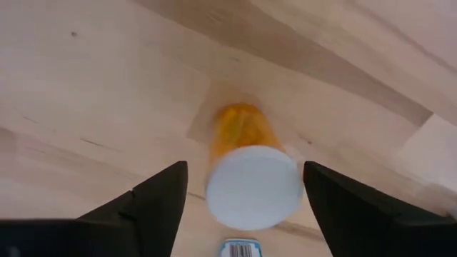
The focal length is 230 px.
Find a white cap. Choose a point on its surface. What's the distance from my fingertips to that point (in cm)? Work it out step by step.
Where the fingertips would meet: pixel (249, 168), depth ≈ 10.9 cm
White cap: pixel (254, 188), depth ≈ 10.5 cm
Ahead = object depth - fingertip depth = 10.5 - 10.9 = -0.4 cm
Right of the fingertips ≈ 0.2 cm
Down from the fingertips ≈ 0.8 cm
Distance = √(ahead² + right² + down²) = √((-0.4)² + 0.2² + 0.8²) = 0.9 cm
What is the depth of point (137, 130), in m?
0.16
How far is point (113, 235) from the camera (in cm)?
4.8
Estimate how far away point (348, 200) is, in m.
0.07
